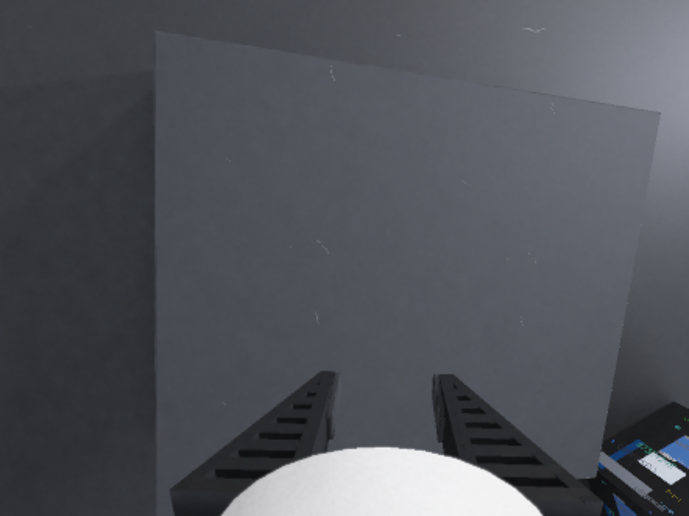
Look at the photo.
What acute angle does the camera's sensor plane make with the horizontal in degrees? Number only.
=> 13
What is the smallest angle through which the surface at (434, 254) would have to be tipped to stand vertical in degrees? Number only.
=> 90
